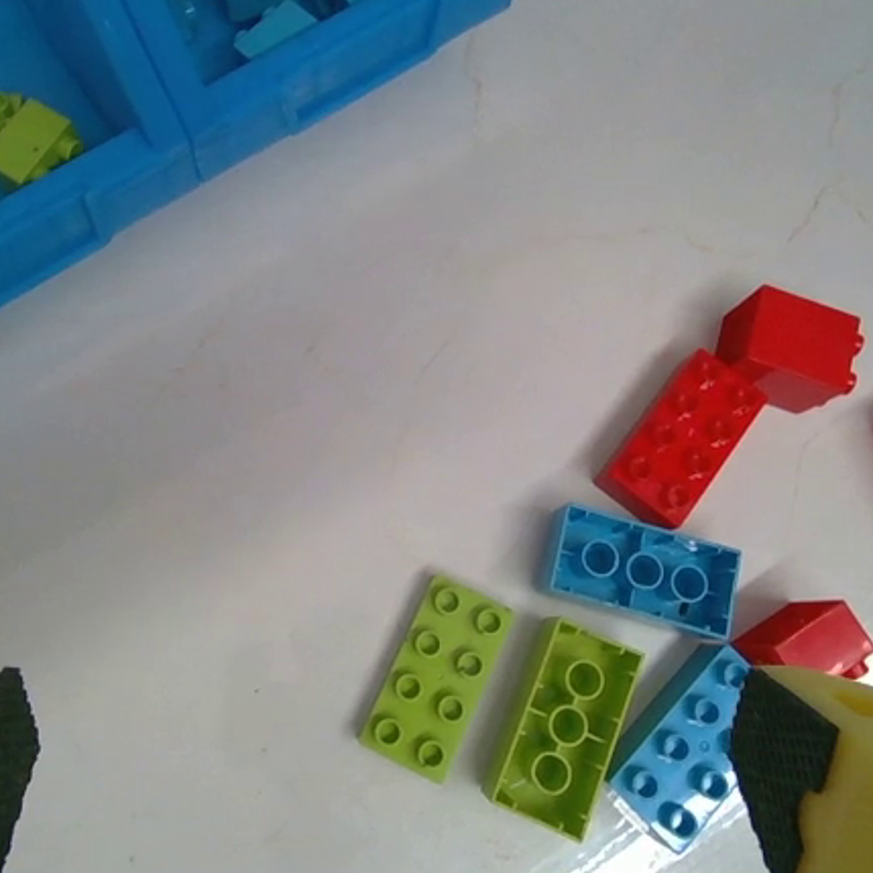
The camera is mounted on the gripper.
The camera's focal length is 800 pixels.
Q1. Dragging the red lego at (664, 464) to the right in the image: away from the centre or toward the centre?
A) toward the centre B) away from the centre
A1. B

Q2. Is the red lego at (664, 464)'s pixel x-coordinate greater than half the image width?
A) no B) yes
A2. B

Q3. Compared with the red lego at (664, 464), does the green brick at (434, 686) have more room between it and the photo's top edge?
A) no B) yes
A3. B

